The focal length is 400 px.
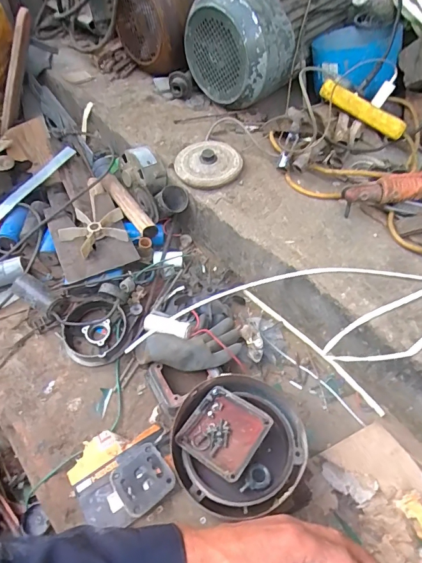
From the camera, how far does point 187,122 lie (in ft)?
3.238

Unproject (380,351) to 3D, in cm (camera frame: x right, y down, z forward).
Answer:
(26.1, 10.8, 61.3)

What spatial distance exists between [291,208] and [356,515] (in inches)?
20.99

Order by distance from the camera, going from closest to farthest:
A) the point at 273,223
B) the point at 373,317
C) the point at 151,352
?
the point at 373,317 → the point at 151,352 → the point at 273,223

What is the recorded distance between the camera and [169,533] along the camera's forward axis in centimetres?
35.7

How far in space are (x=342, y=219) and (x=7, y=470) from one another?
0.826 meters

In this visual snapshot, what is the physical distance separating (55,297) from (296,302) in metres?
0.472

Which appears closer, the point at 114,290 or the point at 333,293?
the point at 333,293

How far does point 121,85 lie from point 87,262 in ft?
1.985

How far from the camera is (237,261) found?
0.851m

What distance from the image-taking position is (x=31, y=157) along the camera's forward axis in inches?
39.89

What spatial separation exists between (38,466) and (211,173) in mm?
643

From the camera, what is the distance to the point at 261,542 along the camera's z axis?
33.9cm

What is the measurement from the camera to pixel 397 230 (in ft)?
2.370

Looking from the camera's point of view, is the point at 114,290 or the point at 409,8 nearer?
the point at 114,290

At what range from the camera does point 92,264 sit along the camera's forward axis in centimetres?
81.2

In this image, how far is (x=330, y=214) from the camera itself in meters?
0.773

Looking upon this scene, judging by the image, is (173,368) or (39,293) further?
(39,293)

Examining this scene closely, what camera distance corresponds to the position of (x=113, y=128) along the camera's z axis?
102.5cm

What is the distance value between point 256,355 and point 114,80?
93.6 centimetres

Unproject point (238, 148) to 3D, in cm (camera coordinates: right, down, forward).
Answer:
(6.5, -31.1, 92.9)

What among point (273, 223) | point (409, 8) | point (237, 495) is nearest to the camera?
point (237, 495)

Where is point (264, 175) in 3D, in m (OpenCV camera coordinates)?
(0.114, -0.227, 0.854)
